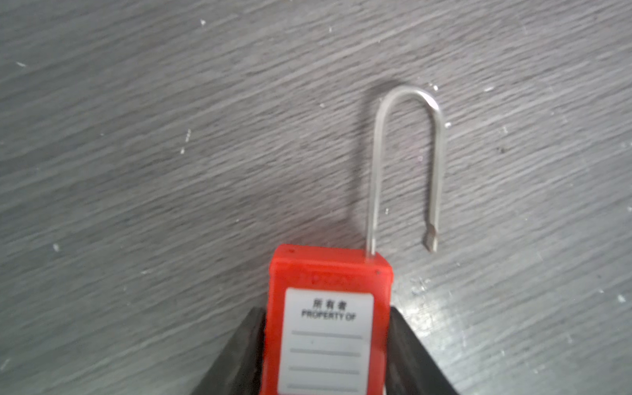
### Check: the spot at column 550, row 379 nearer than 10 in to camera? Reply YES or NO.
YES.

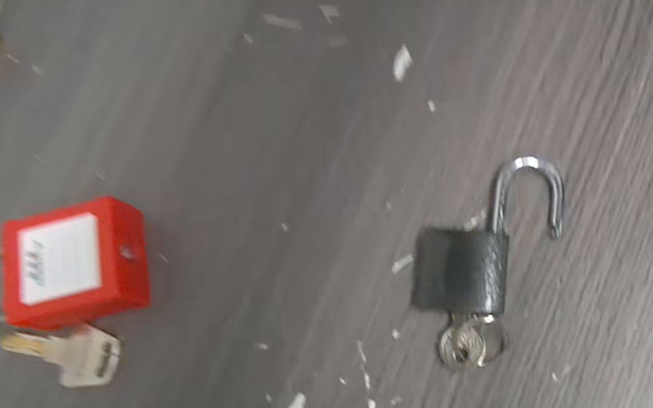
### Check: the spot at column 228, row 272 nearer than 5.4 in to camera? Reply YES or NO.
NO.

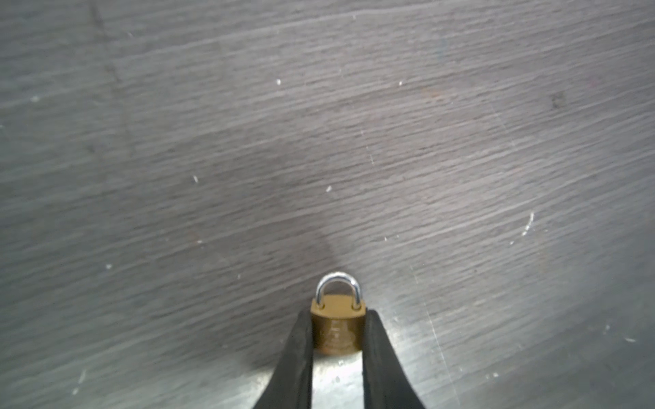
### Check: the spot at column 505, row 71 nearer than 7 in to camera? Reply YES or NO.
YES.

